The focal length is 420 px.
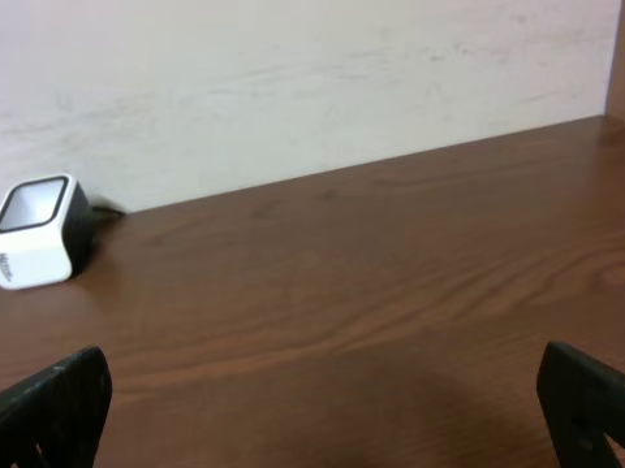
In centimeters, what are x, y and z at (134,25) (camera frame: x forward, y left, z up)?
(49.3, 20.8, 24.5)

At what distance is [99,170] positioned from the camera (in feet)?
1.870

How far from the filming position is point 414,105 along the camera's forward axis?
23.22 inches

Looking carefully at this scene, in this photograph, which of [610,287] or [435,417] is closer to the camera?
[435,417]

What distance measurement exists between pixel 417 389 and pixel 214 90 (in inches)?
17.11

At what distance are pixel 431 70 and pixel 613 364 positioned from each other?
42.9cm

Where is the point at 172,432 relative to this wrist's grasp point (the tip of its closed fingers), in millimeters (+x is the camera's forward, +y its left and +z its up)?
(188, 95, -99)

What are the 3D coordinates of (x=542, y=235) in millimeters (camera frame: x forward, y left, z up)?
(405, -223, -2)

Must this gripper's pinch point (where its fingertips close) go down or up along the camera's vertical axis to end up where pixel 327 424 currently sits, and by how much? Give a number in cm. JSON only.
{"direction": "down", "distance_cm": 8.7}

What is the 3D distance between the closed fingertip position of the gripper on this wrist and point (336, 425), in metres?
0.194

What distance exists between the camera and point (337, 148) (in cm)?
60.4

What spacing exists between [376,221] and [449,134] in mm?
232

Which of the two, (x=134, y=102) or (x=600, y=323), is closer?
(x=600, y=323)

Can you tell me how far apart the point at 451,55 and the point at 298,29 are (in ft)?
0.684

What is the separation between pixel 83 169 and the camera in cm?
56.6

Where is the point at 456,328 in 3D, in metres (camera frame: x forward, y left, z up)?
(0.322, -0.110, -0.072)

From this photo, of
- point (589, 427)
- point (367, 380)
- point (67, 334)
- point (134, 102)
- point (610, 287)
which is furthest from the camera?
point (134, 102)

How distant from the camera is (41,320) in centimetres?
42.0

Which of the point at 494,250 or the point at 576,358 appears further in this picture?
the point at 494,250

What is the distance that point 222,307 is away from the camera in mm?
391

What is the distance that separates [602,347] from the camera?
0.284 m

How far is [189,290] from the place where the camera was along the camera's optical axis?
422 mm

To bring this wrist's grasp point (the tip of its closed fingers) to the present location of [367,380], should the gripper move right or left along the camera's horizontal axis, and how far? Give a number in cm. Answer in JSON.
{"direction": "right", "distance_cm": 3.8}

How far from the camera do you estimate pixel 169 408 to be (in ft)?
0.986

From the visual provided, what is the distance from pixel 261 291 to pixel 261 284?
1.2 centimetres

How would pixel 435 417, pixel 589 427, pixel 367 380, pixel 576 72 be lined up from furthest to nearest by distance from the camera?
pixel 576 72, pixel 367 380, pixel 435 417, pixel 589 427

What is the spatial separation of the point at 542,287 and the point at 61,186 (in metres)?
0.519
